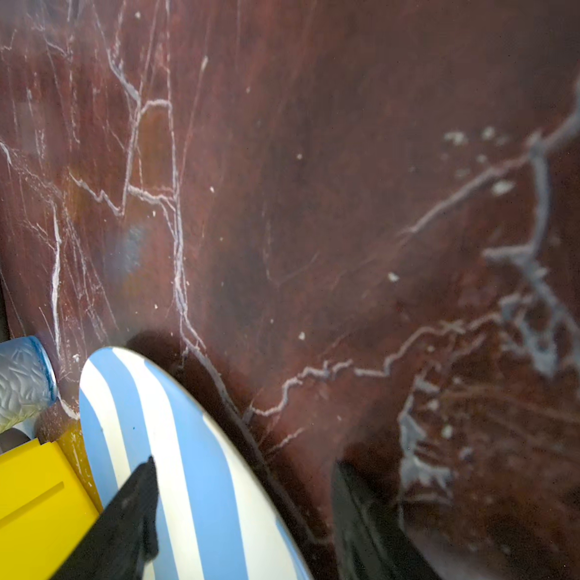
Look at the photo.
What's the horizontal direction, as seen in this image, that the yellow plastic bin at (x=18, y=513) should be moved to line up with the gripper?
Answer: right
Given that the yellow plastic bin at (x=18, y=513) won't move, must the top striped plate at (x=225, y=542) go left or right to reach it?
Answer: left
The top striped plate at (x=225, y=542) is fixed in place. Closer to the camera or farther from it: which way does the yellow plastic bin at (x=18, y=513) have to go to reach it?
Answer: closer
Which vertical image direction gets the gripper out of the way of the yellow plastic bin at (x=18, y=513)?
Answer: up
